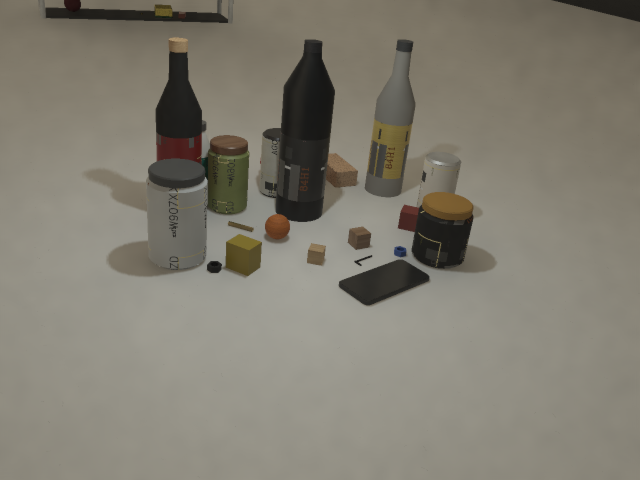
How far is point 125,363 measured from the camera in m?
0.782

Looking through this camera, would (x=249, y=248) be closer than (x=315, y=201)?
Yes

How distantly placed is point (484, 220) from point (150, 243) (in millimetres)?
639

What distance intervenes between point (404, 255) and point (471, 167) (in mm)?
508

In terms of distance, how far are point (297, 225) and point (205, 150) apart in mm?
213

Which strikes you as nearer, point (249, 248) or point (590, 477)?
point (590, 477)

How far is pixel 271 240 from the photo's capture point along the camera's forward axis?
1096 mm

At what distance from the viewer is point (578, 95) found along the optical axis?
7.391 ft

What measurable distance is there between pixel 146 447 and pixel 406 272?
0.505m

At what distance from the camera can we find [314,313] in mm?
915

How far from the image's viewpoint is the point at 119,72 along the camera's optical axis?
1.952 meters

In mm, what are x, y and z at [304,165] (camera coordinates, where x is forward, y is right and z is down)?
(1118, -27, -129)

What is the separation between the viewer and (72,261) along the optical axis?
0.977 meters

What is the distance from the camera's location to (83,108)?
162.0 cm

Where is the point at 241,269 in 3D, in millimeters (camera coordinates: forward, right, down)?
(988, -120, 45)

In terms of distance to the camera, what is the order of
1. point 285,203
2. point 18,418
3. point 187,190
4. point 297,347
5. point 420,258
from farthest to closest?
point 285,203 > point 420,258 > point 187,190 > point 297,347 > point 18,418

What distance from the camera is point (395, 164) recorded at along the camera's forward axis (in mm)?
1273

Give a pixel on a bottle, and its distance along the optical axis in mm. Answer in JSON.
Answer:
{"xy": [392, 128], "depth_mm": 1237}
